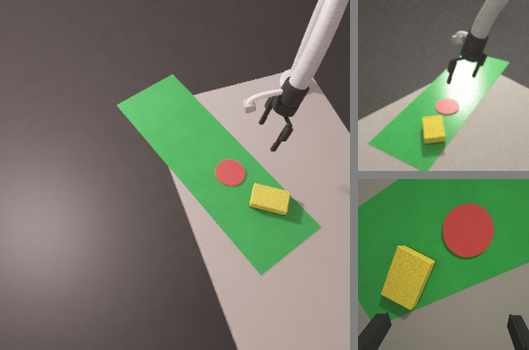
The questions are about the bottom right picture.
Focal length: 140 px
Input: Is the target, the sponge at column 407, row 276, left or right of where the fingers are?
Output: I'd say left.
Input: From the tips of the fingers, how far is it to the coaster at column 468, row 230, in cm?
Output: About 17.7 cm from the coaster at column 468, row 230.
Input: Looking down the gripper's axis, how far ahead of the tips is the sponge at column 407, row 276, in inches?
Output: The sponge at column 407, row 276: 5.6 in.
